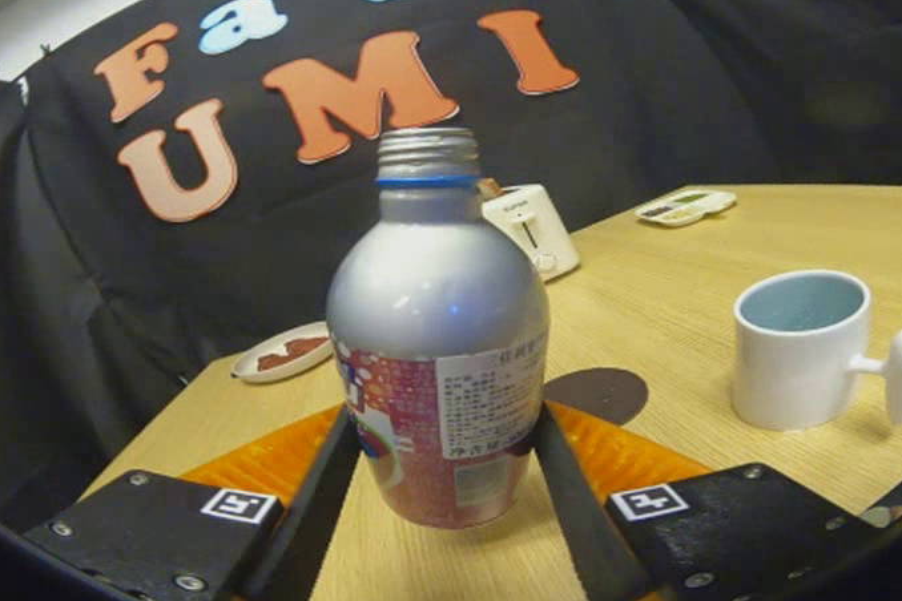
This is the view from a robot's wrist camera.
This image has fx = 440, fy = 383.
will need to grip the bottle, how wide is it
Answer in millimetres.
about 56 mm
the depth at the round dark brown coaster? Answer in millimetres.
about 242 mm
